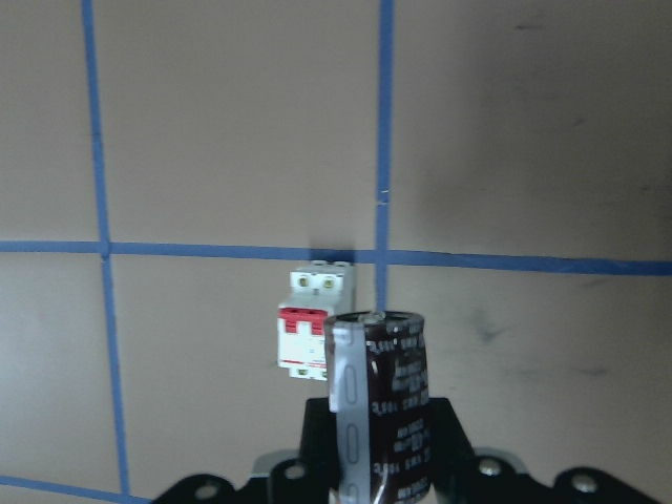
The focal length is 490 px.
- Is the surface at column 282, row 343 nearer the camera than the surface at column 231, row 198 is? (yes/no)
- yes
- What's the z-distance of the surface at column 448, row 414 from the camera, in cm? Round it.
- I'd say 14 centimeters.
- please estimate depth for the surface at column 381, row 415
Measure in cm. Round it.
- Around 13 centimeters.
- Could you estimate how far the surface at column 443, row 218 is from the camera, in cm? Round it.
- The camera is 35 centimeters from the surface at column 443, row 218.
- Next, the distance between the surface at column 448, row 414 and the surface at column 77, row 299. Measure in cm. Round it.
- It's about 39 centimeters.
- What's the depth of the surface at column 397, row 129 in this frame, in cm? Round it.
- It's about 34 centimeters away.
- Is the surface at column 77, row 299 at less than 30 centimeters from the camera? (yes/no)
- no
